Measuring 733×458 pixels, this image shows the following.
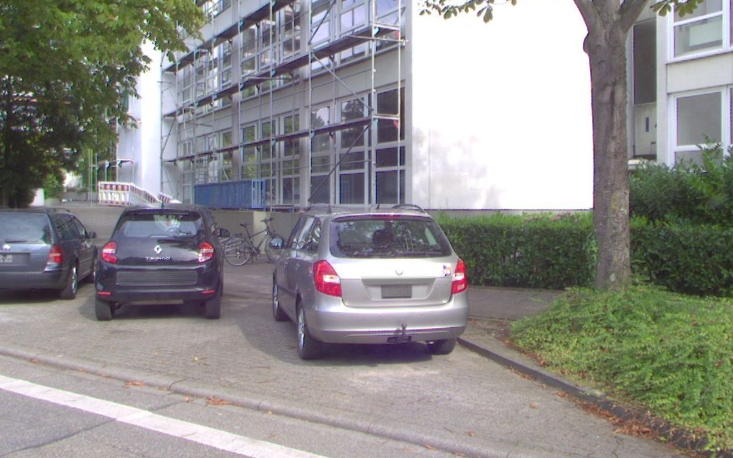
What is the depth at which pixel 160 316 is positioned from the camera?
30.6 feet

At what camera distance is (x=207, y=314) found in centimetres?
952

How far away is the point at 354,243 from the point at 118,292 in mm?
4006

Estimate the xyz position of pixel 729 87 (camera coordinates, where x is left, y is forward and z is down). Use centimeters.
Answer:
(-880, 1619, -332)

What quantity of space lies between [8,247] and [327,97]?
10.6 meters

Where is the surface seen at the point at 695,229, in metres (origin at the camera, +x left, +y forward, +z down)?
(-5.21, 10.67, 0.00)

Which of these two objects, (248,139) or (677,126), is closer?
(677,126)

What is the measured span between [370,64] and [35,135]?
10.5 meters

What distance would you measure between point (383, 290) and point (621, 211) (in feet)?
8.66

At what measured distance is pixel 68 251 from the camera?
1050 cm

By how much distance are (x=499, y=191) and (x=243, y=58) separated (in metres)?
12.0

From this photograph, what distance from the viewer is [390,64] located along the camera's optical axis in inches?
631

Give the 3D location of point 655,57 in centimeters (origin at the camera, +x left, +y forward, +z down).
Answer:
(-921, 2121, -528)

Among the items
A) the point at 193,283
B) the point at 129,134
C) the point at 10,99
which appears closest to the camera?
the point at 193,283

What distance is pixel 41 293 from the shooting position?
11379 mm

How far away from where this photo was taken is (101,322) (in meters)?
8.77

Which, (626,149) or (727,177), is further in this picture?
(727,177)

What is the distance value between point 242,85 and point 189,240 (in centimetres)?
1392

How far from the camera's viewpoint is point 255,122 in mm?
23215

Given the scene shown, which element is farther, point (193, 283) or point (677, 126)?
point (677, 126)

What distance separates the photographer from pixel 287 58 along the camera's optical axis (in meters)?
21.1

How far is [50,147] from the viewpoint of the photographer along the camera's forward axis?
20.3 metres

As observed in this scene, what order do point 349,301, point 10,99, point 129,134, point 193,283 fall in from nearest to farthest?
point 349,301 < point 193,283 < point 10,99 < point 129,134
